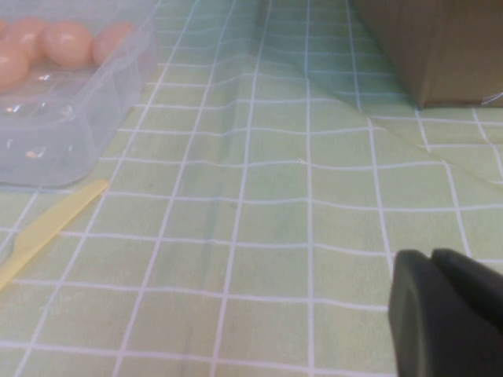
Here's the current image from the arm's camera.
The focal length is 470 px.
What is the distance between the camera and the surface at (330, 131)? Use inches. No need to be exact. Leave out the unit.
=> 15
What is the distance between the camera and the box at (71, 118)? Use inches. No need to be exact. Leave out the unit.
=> 13
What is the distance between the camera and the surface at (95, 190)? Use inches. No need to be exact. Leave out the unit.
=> 13
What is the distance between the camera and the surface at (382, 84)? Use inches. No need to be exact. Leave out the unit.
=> 17
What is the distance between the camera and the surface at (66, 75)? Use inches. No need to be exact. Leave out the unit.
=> 17
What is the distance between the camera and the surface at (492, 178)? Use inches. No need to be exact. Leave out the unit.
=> 13
